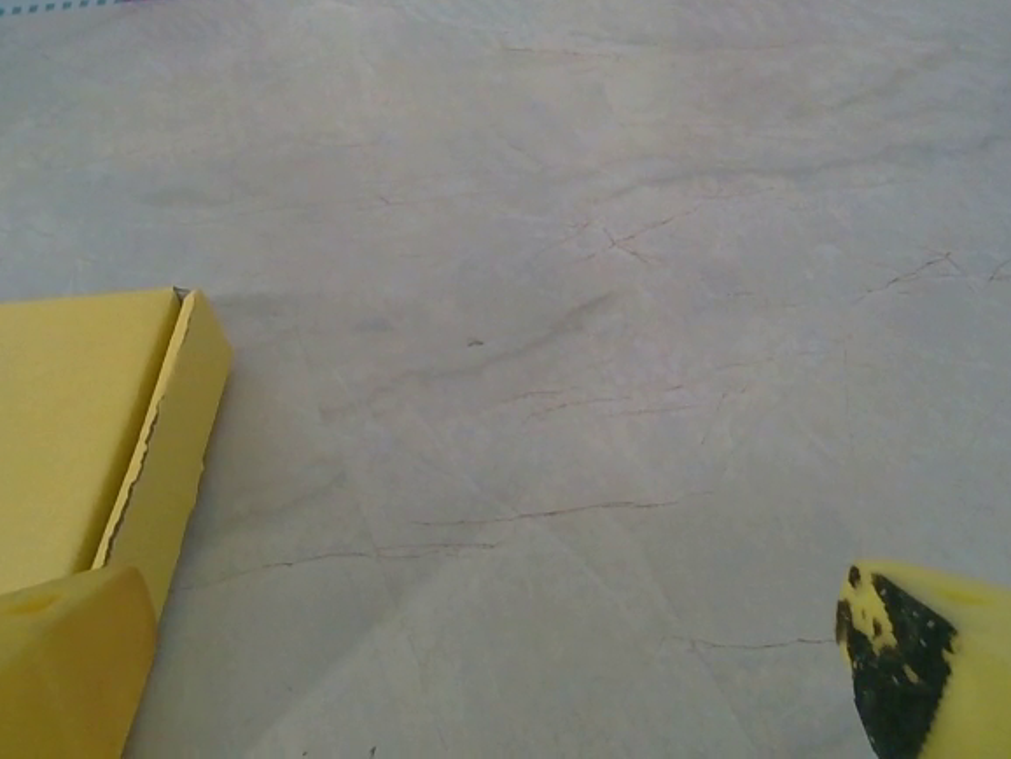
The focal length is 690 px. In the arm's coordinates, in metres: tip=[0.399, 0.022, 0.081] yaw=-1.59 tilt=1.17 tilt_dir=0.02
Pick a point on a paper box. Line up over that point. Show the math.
Paper box: pixel (35, 427)
Where the gripper would land: (527, 717)
Offset right in the image ~ -0.115 m
Offset up in the image ~ 0.059 m
Image right, in the arm's axes = (cos(yaw), sin(yaw)) = (cos(-1.59), sin(-1.59)) = (-0.019, -1.000)
Image up, in the arm's axes = (-sin(yaw), cos(yaw)) = (1.000, -0.019)
Move = offset right * image right + offset up * image up = -0.115 * (-0.019, -1.000) + 0.059 * (1.000, -0.019) = (0.061, 0.114) m
Target = tip + move = (0.399, 0.022) + (0.061, 0.114) = (0.460, 0.136) m
Length of the move = sqrt(0.061**2 + 0.114**2) = 0.129 m
Lined up before the move (within 0.02 m)? 0.129 >= 0.02, so no
